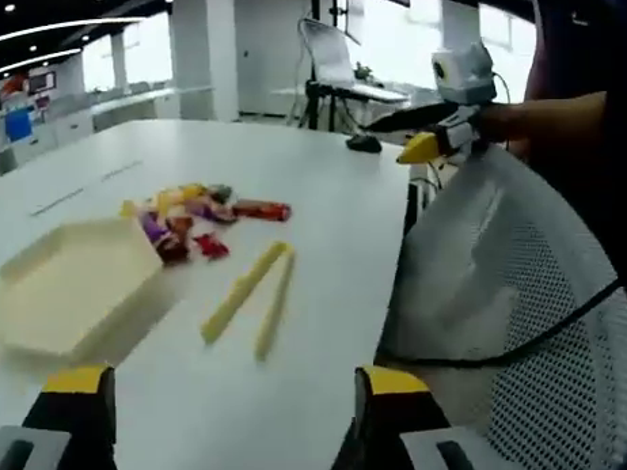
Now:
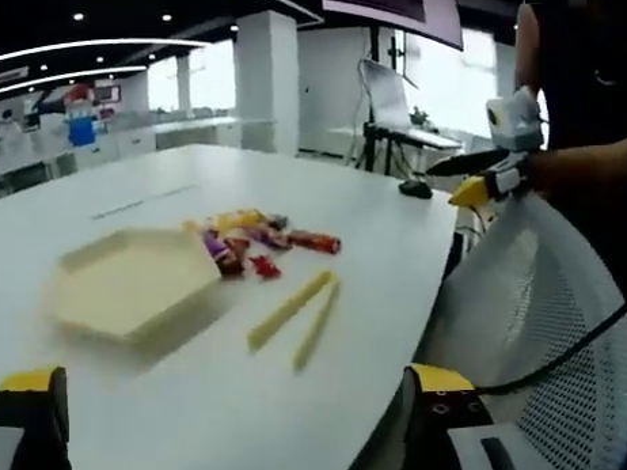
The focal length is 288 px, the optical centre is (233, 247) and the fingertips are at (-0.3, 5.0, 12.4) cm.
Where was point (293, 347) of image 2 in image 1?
[252, 333]
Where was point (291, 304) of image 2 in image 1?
[243, 285]
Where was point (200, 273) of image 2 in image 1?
[140, 265]
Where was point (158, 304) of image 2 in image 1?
[100, 309]
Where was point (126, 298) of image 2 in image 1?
[69, 303]
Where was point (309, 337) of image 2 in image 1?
[268, 320]
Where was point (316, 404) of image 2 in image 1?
[287, 395]
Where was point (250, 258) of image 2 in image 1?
[194, 238]
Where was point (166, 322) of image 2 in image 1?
[110, 328]
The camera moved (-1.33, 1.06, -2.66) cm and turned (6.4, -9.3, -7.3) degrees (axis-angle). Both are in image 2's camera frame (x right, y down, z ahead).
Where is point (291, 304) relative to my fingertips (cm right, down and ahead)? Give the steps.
Same point in image 1: (243, 285)
Lens distortion: too large to triangulate
Depth by eye ≈ 28.0 cm
Right of the camera ≈ 5.8 cm
Down from the camera ≈ 5.8 cm
Offset = (right, down, depth) - fingertips = (5.8, 5.8, 28.0) - (-0.3, 5.0, 12.4) = (6.1, 0.8, 15.6) cm
Would the fingertips close on that exact spot? no
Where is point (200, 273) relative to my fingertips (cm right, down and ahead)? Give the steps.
Same point in image 1: (140, 265)
Lens distortion: too large to triangulate
Depth by eye ≈ 33.2 cm
Right of the camera = (x - centre x) × depth / focal length = (200 - 233) × 33.2 / 288 = -3.8 cm
Down from the camera = (y - centre y) × depth / focal length = (273 - 247) × 33.2 / 288 = 3.0 cm
Offset = (right, down, depth) - fingertips = (-3.8, 3.0, 33.2) - (-0.3, 5.0, 12.4) = (-3.5, -2.0, 20.8) cm
Would the fingertips close on that exact spot? no
